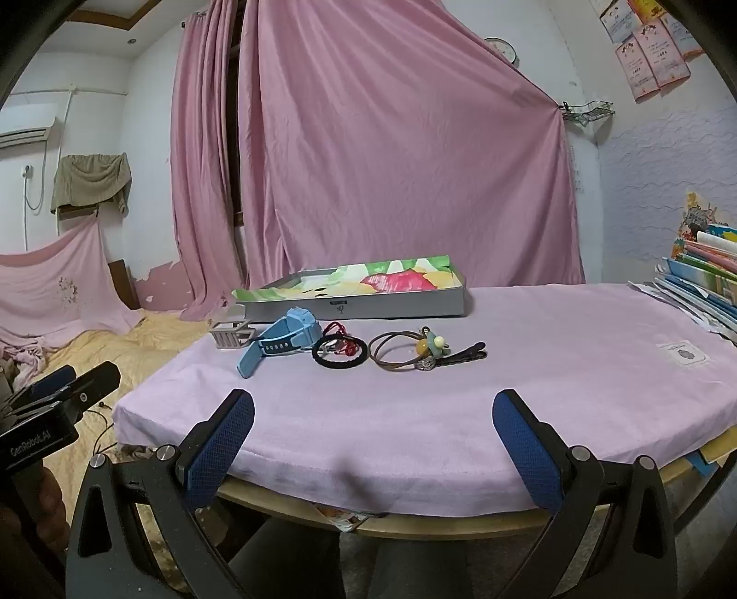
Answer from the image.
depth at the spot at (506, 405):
3.7 in.
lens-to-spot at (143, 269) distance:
70.7 in.
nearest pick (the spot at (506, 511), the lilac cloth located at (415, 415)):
The spot at (506, 511).
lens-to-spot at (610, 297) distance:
13.4 in.
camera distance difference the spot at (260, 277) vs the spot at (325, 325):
34.9 in.
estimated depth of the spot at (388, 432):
6.9 in.
